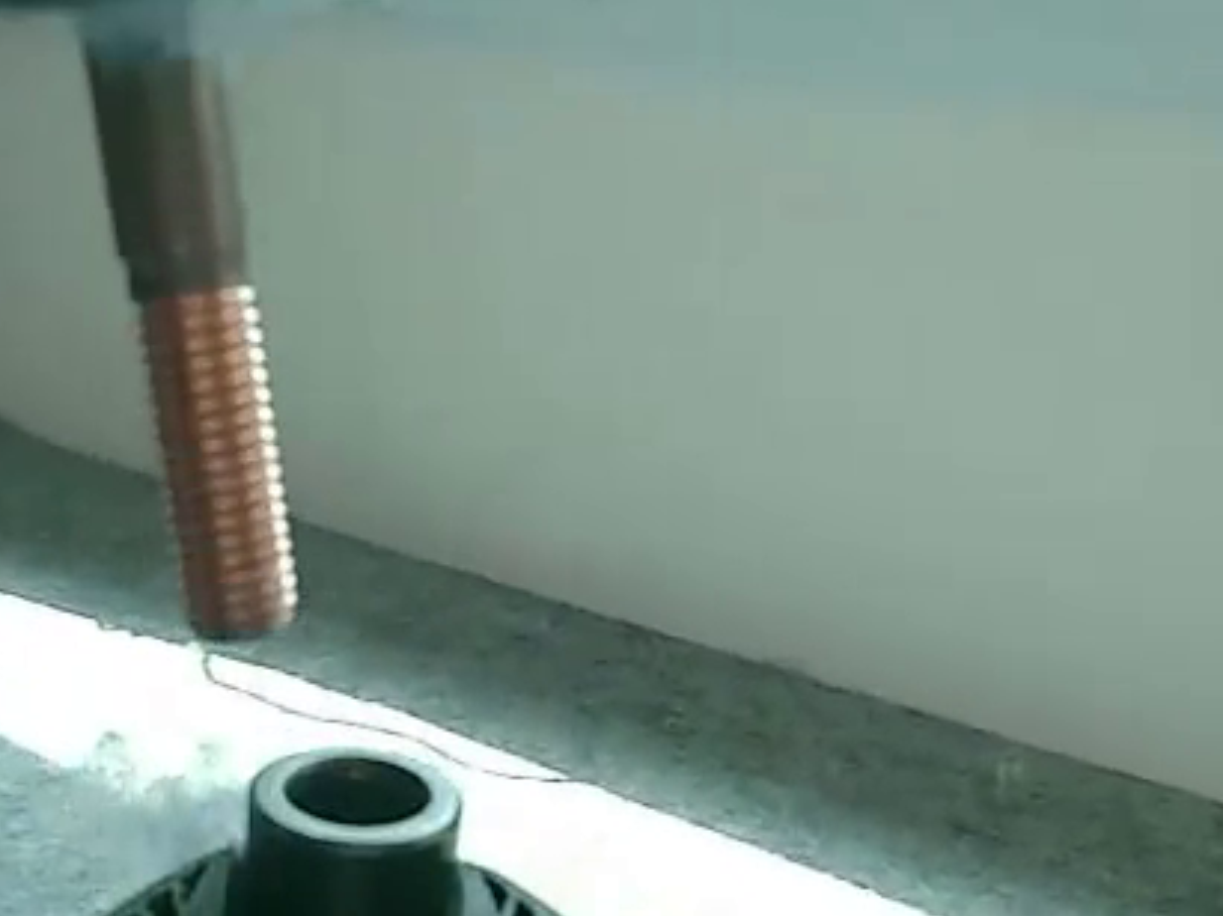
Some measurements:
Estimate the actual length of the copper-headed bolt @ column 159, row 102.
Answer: ~45mm
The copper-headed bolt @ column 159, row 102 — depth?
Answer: ~100mm
